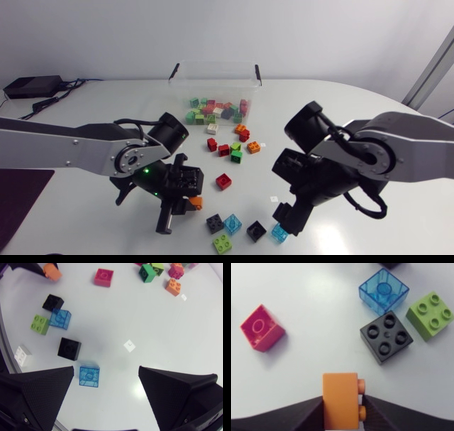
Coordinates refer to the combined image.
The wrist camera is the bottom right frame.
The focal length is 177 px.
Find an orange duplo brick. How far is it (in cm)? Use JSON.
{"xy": [341, 401], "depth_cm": 9.6}
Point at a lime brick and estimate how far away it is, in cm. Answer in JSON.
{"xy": [431, 311], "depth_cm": 13.5}
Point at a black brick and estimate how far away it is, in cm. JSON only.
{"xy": [386, 336], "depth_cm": 13.4}
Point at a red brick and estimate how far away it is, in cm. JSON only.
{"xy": [262, 326], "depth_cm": 15.5}
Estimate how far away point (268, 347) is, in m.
0.160
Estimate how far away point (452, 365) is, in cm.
14.1
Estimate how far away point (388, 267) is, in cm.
16.3
